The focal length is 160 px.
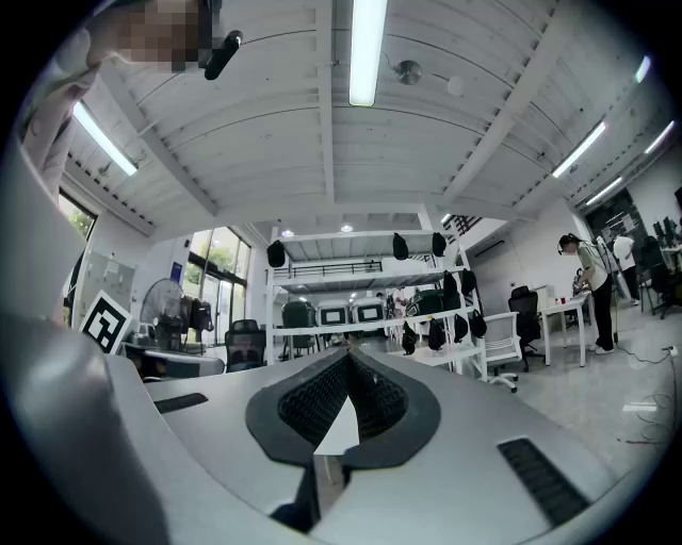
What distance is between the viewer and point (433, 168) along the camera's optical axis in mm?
1906

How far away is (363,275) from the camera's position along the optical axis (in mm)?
1390

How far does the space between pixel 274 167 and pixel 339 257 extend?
1449 mm

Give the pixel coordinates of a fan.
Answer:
(172,303)

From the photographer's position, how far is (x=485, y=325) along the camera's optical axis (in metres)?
1.229

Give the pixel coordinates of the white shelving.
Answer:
(362, 320)

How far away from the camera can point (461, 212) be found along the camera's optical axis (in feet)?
8.017

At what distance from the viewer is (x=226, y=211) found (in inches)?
86.89

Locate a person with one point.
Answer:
(598, 274)

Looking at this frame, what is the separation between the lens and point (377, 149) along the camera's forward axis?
1.642m

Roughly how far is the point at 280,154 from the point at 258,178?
506 mm

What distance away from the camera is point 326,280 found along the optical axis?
1.365 m

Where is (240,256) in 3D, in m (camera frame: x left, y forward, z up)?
(4.323, 5.794, 0.659)

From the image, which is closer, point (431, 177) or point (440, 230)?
point (440, 230)

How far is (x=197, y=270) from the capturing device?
3.788 m

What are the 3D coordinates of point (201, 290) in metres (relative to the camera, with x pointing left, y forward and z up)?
(4.460, 3.937, -0.548)

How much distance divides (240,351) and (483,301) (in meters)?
6.446

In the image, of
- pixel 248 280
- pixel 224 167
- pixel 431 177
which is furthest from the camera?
pixel 248 280

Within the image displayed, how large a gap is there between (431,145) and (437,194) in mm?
1013

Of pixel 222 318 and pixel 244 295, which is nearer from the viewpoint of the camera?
pixel 222 318
